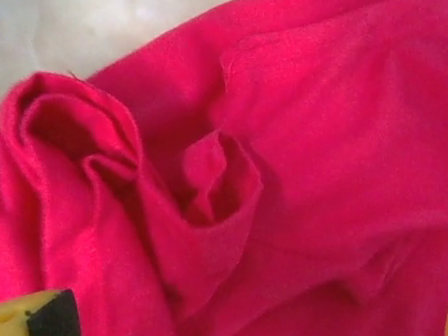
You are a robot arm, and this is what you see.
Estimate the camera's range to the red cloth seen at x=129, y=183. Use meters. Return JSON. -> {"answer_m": 0.156}
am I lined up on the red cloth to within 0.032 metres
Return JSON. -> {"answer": false}
